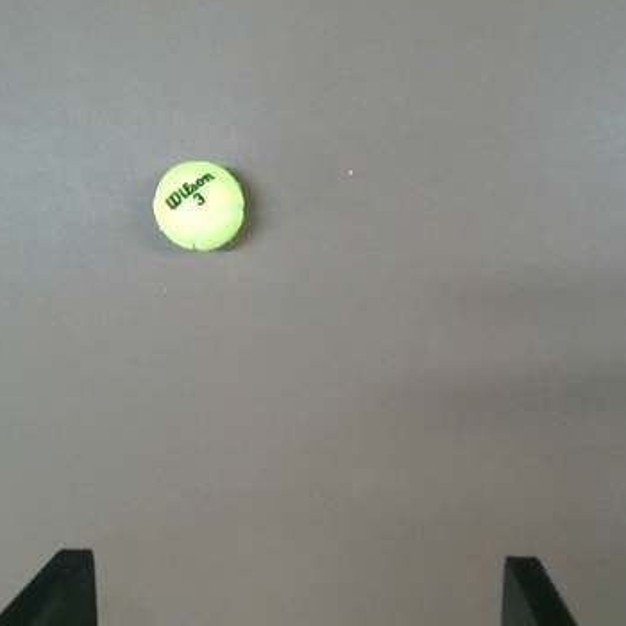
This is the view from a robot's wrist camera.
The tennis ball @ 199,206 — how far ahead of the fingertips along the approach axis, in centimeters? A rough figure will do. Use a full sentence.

The fingertips would draw level with the tennis ball @ 199,206 after a forward move of 37 centimeters.

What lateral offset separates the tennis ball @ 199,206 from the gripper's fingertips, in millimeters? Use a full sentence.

The left/right displacement of the tennis ball @ 199,206 relative to the tool tip is 98 millimeters to the left.

